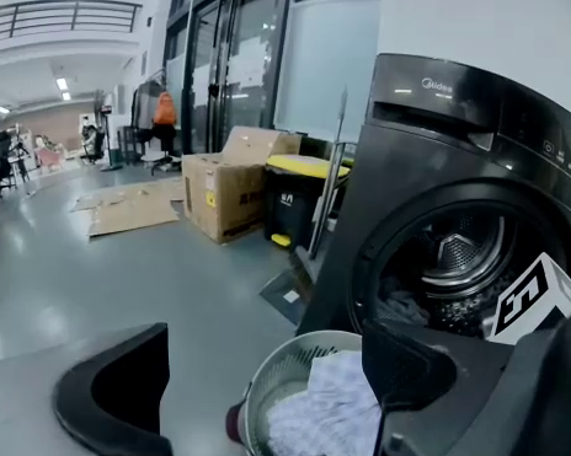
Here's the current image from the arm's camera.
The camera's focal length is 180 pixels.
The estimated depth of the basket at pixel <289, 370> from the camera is 17.1 inches.
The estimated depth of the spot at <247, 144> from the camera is 48.0 inches.
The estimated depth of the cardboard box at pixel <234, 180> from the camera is 38.6 inches.
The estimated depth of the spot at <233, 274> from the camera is 34.8 inches.
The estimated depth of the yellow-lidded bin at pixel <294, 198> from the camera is 39.2 inches.
